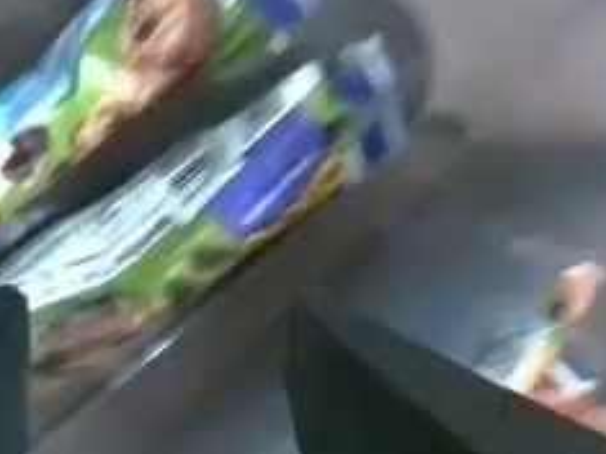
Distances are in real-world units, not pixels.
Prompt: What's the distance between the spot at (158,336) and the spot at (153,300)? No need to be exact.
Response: 0.02 meters

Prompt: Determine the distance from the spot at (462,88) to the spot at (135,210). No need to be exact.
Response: 0.09 meters

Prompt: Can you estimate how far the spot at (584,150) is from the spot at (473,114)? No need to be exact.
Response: 0.03 meters

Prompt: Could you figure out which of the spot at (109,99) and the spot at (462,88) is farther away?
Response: the spot at (462,88)

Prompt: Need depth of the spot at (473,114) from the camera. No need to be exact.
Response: 0.23 meters

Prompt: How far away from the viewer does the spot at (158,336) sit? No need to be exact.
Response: 0.22 meters

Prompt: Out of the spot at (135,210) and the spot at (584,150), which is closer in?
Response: the spot at (135,210)

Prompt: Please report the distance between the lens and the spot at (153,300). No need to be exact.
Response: 0.20 meters

